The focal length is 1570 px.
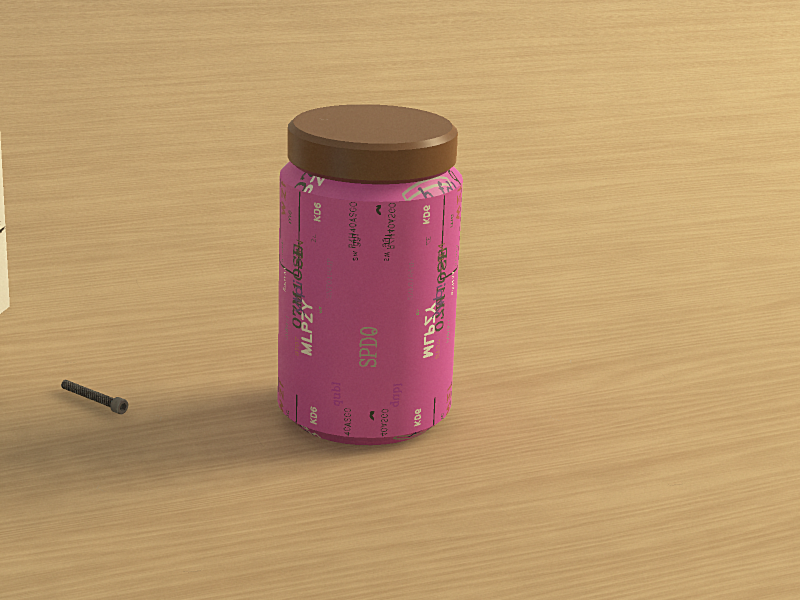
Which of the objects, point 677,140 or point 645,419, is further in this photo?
point 677,140

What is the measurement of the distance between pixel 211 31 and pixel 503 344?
72.8cm

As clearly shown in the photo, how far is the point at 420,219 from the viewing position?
0.564 metres

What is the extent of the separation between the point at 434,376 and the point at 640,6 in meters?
1.030

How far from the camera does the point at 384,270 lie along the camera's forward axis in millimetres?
566

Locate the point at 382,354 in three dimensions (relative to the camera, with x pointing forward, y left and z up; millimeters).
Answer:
(578, 6, -20)

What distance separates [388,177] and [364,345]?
0.064 m

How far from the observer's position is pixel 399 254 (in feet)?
1.855

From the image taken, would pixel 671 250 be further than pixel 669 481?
Yes

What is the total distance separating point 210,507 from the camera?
1.790ft

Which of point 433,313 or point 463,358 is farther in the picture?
point 463,358

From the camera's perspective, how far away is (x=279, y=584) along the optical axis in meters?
0.499

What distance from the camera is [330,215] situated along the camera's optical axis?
561 mm

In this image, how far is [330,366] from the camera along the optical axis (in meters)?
0.581

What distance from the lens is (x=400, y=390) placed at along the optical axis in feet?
1.919

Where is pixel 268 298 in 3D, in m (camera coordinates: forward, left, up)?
(0.742, 0.062, 0.001)

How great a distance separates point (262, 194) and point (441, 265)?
339 millimetres

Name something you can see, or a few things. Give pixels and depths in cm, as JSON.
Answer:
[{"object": "bolt", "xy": [98, 397], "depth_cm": 61.9}]
